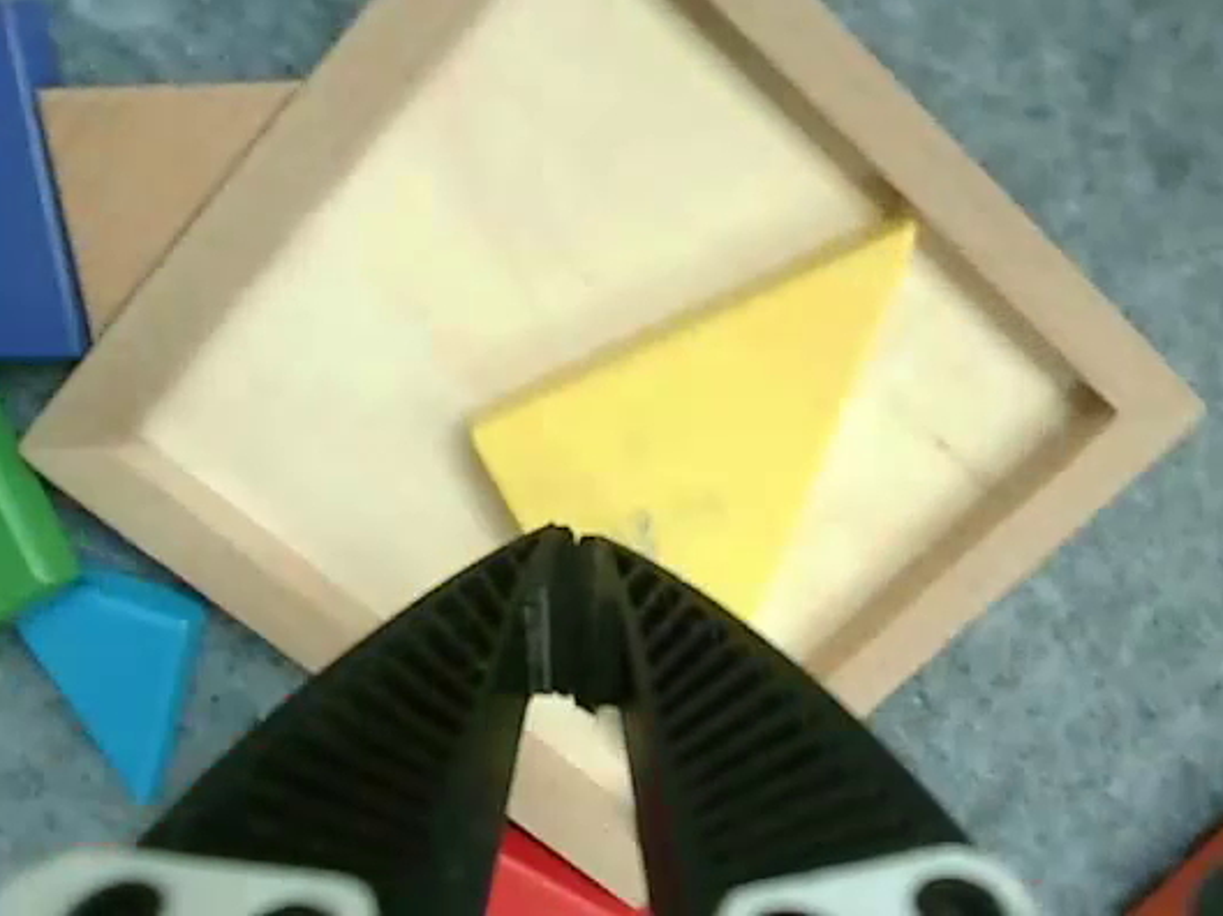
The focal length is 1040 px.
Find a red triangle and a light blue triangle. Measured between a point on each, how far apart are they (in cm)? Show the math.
Red triangle: pixel (551, 882), depth ≈ 17.1 cm
Light blue triangle: pixel (112, 651), depth ≈ 16.0 cm
Gap in the image plane ≈ 7.8 cm
Depth gap = 17.1 - 16.0 = 1.1 cm
Distance = √(gap in the image plane² + depth gap²) = √(7.8² + 1.1²) = 7.9 cm
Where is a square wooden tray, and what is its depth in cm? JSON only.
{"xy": [343, 119], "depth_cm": 13.8}
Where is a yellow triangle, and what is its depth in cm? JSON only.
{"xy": [722, 417], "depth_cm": 15.0}
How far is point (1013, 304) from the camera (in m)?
0.15
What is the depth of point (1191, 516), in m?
0.17
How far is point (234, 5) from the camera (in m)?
0.14
